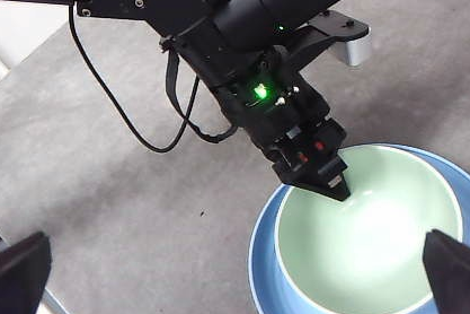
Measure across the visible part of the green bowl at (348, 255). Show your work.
Actual span ≈ 13.5 cm
Opposite edges: (324, 310), (407, 153)
Apparent span = √((407 - 324)² + (310 - 153)²) = 178 px
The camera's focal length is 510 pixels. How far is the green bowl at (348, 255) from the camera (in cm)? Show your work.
Distance = focal length · actual span / apparent span = 510 · 13.5 / 178 = 38.7 cm
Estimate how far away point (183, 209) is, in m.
0.515
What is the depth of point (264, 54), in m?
0.337
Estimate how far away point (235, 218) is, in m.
0.486
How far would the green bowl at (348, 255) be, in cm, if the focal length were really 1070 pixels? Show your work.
Distance = focal length · actual span / apparent span = 1070 · 13.5 / 178 = 81.2 cm
